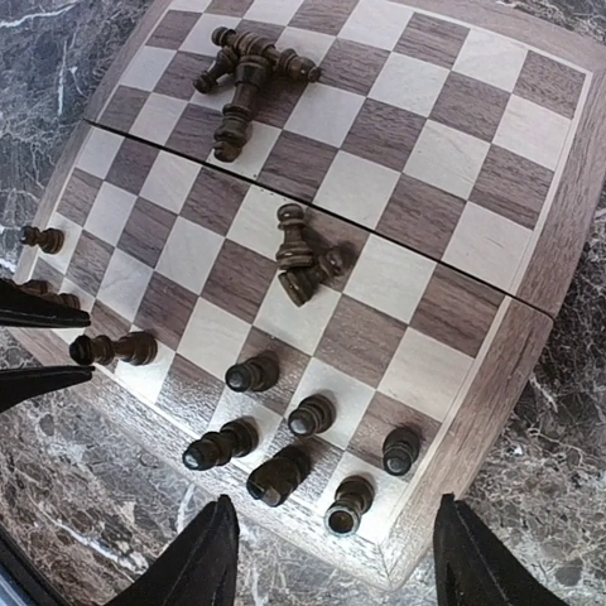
forward reach from the gripper tips to the small pawn at (237,436) (inches): 2.8
the tiny dark brown chessman at (136,347) camera distance (inches): 7.4
the small pawn at (237,436) offset from gripper (L/R) (inches; count right as positive): -1.6
the tiny dark brown chessman at (136,347) left/right of gripper: left
